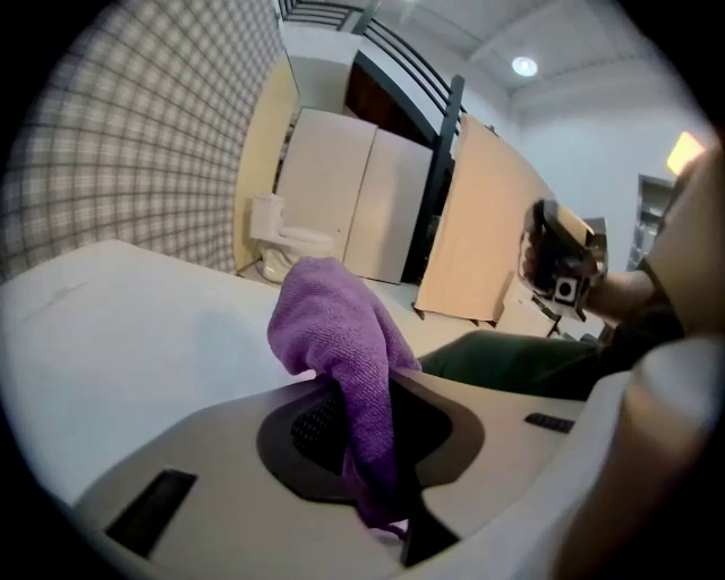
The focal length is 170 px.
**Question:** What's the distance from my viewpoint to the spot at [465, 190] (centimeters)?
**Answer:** 117

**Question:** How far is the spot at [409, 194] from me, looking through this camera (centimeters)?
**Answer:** 186

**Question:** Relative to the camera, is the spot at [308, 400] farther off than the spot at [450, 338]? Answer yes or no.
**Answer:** No

